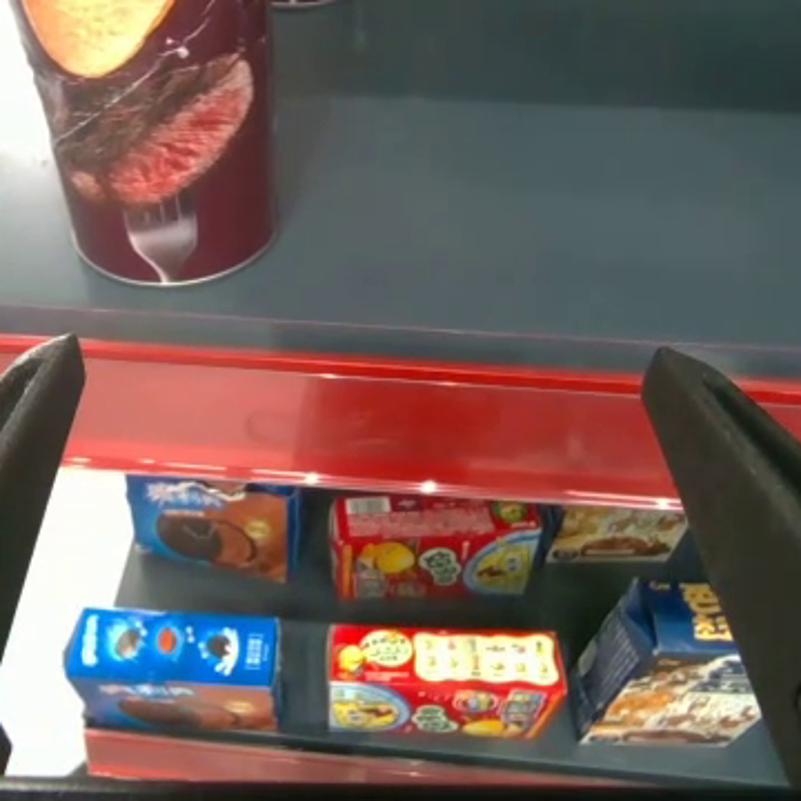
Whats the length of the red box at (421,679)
approx. 15.5 cm
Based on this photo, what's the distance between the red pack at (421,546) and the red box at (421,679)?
approx. 11.1 cm
